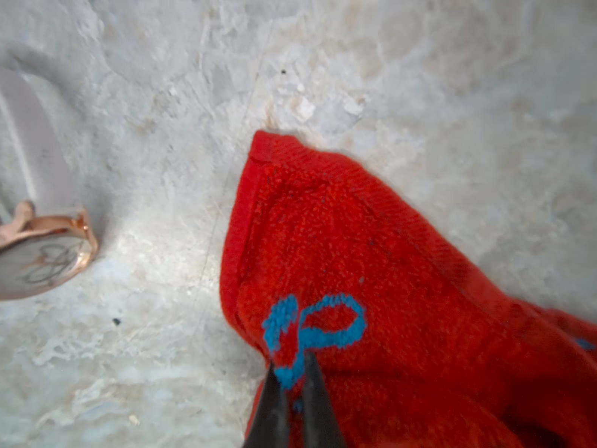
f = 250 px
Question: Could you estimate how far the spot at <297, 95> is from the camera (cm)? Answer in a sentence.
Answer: Seen from the camera, the spot at <297, 95> lies at a depth of 8.4 cm.

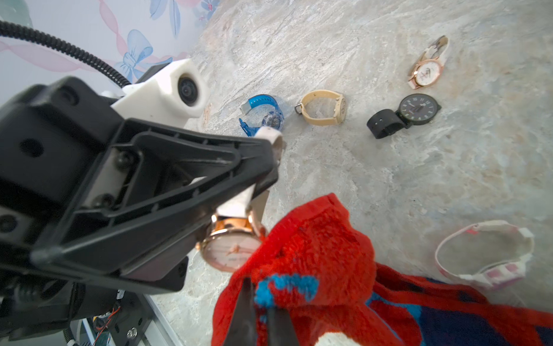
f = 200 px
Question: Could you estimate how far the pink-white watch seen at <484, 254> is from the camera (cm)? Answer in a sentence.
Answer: Seen from the camera, the pink-white watch seen at <484, 254> lies at a depth of 19.7 cm.

